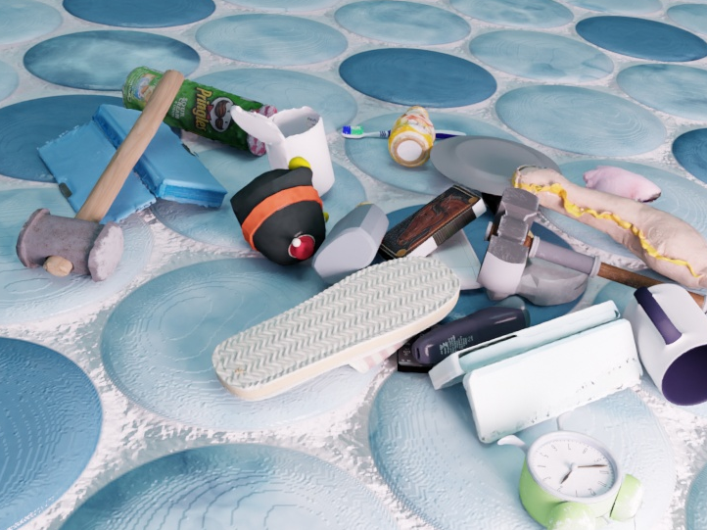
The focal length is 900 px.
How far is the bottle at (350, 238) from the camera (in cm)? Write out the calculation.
Edge pixels: (317, 272), (386, 215)
Physical span across the line of sight ≈ 10.0 cm
Apparent span = sqrt((386 - 317)^2 + (272 - 215)^2) = 89 px
Depth = focal length * physical span / apparent span = 900 * 10.0 / 89 = 101.1 cm
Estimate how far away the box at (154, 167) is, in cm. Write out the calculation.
Edge pixels: (38, 149), (226, 192)
Physical span across the line of sight ≈ 23.8 cm
Apparent span = sqrt((226 - 38)^2 + (192 - 149)^2) = 193 px
Depth = focal length * physical span / apparent span = 900 * 23.8 / 193 = 111.0 cm
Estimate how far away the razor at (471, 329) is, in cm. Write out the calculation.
Edge pixels: (397, 364), (525, 307)
Physical span across the line of sight ≈ 13.8 cm
Apparent span = sqrt((525 - 397)^2 + (364 - 307)^2) = 140 px
Depth = focal length * physical span / apparent span = 900 * 13.8 / 140 = 88.7 cm
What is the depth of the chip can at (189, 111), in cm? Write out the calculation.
Edge pixels: (123, 100), (265, 145)
Physical span across the line of sight ≈ 20.6 cm
Apparent span = sqrt((265 - 123)^2 + (145 - 100)^2) = 149 px
Depth = focal length * physical span / apparent span = 900 * 20.6 / 149 = 124.4 cm
